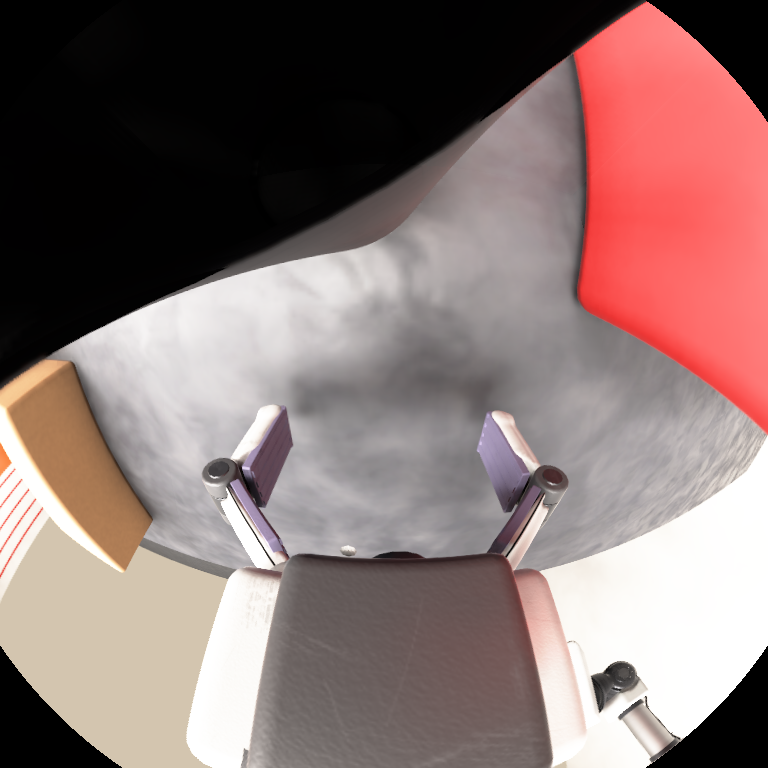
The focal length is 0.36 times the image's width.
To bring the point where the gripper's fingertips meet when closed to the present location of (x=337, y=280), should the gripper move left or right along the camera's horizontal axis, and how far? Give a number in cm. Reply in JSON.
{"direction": "left", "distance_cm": 2.3}

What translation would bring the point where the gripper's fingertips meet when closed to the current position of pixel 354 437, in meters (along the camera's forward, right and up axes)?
(0.030, -0.019, -0.010)

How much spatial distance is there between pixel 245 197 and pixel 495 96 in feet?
0.387

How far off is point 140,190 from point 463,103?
76mm

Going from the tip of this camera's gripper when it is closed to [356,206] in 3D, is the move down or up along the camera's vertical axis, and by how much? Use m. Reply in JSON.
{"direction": "up", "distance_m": 0.035}

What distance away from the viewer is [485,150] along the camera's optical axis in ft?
0.295

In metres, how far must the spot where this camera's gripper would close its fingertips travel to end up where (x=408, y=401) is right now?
0.025

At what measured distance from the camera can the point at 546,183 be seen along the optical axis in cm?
9.5

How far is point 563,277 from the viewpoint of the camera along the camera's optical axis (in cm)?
11.7

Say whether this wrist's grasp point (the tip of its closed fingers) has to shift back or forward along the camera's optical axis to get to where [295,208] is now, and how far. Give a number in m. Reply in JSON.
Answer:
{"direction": "back", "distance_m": 0.032}

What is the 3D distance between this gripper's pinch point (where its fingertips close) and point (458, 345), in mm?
55

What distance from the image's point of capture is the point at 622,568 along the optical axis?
0.823m

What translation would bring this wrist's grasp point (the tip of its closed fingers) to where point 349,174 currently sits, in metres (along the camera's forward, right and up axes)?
(-0.039, -0.016, 0.111)

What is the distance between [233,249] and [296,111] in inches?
5.18

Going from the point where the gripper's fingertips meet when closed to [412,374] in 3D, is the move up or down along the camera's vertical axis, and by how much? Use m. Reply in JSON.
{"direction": "up", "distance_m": 0.027}

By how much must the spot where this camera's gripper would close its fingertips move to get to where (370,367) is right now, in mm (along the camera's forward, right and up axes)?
(8, -8, 30)

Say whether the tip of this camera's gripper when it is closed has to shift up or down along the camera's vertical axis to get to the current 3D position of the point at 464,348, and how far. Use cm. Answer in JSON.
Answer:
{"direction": "up", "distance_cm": 4.0}

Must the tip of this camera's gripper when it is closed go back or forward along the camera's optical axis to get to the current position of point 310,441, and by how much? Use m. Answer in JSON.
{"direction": "forward", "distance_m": 0.032}

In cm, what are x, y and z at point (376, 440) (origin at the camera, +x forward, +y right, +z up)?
(16.5, -0.4, -3.4)

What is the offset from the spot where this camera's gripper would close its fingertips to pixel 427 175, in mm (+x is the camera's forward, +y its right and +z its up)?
(-115, 3, 41)
